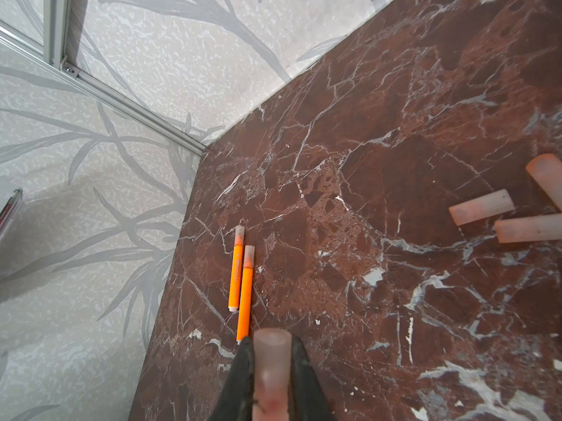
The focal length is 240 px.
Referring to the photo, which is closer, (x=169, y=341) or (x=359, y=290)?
(x=359, y=290)

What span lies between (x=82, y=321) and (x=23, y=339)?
96mm

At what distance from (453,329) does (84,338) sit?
695mm

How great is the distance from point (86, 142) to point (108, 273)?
315mm

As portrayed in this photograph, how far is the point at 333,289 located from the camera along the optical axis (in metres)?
0.262

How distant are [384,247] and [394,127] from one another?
5.19 inches

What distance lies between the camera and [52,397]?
465mm

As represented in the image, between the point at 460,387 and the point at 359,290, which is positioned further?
the point at 359,290

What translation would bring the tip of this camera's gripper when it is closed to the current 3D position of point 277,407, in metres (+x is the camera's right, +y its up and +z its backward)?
(0.005, -0.013, 0.012)

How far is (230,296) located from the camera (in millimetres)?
364

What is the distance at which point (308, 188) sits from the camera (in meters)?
0.344

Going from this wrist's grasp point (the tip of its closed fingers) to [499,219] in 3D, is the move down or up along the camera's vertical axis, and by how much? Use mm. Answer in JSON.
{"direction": "up", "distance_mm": 45}

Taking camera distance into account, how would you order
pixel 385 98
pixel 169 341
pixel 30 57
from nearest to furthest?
pixel 385 98
pixel 169 341
pixel 30 57

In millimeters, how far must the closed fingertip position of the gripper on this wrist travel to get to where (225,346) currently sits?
307

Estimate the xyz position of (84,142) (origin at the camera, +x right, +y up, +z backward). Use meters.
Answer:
(-0.499, 0.162, -0.575)

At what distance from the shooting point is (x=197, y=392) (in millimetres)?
363

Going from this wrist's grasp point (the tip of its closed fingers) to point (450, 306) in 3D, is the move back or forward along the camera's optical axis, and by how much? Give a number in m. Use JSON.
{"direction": "forward", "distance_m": 0.096}

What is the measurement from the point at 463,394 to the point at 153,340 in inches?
23.04

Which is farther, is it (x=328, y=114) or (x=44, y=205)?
(x=44, y=205)

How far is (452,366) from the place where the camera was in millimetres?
177

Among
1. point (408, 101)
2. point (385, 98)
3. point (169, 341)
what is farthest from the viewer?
point (169, 341)

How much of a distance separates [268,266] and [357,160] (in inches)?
7.23

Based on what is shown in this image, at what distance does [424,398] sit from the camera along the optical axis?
181mm

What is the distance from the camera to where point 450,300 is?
191mm

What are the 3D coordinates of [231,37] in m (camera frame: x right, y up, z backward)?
(-0.100, 0.323, -0.468)

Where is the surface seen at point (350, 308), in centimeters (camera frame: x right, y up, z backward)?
(6.8, -9.2, -24.3)

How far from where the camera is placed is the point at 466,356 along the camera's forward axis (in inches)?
6.86
